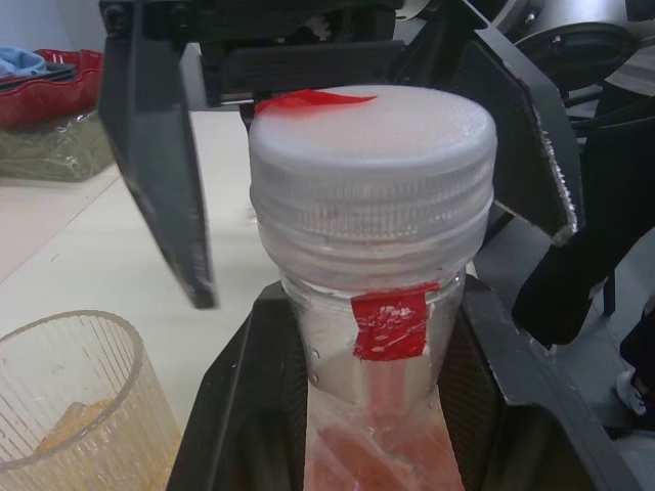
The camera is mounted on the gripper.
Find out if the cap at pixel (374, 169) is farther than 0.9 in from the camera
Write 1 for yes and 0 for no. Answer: 1
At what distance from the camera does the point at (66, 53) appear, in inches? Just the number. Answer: 23.2
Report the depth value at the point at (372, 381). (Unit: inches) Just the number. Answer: 2.7
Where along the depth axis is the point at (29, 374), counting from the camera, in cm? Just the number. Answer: 16.8
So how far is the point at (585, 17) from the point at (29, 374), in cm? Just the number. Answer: 29.7
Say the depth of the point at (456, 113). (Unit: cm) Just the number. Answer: 6.2
